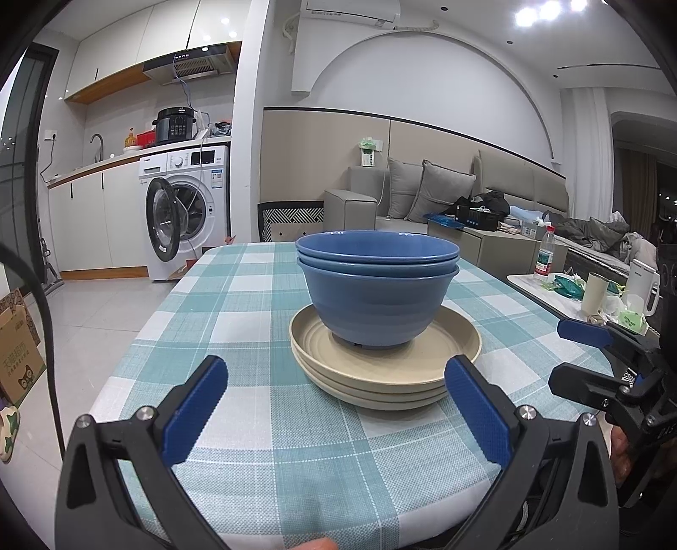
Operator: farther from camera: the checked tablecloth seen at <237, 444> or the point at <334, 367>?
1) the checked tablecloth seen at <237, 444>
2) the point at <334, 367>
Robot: 2)
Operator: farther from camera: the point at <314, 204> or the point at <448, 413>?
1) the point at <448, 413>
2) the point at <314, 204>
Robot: 2)
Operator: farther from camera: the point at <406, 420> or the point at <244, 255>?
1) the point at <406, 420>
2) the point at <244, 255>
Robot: 2)
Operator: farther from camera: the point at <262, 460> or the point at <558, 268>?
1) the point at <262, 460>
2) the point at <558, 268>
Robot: 2)
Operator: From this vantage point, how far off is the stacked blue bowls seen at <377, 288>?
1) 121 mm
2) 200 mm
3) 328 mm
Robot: 2)
